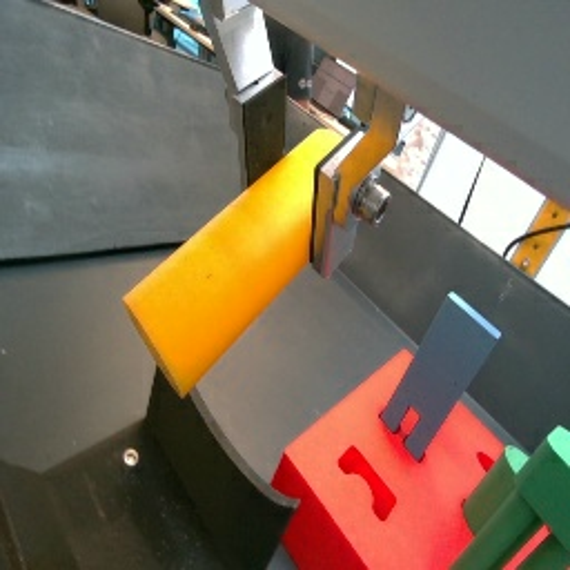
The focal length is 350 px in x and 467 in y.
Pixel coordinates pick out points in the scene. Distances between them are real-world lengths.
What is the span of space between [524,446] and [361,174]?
1.681ft

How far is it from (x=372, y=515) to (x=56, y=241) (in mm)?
332

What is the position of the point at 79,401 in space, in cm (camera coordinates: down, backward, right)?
(6.5, -25.4, -14.7)

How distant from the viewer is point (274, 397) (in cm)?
34.3

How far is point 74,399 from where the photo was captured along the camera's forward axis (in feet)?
0.83

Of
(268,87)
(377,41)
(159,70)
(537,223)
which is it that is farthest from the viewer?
(537,223)

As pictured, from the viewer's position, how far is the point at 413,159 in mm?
597

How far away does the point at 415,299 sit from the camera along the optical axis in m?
0.55

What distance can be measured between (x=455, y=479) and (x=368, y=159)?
0.27m

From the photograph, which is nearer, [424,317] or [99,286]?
[99,286]

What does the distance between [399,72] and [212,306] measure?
75 mm

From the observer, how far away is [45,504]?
193mm

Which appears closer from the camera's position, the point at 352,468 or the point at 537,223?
the point at 352,468

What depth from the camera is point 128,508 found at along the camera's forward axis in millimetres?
213

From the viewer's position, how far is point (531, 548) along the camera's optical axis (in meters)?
0.27

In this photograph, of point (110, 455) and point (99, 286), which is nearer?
point (110, 455)

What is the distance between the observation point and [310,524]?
8.98 inches

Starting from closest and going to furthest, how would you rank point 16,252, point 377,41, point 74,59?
point 377,41
point 16,252
point 74,59

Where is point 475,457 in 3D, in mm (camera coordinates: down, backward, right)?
(121, -321, 183)

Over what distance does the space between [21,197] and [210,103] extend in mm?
288

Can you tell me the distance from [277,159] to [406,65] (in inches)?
3.50

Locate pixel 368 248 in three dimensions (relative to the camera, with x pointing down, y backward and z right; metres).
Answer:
(-0.047, -0.596, 0.154)

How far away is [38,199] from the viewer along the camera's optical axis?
1.077ft
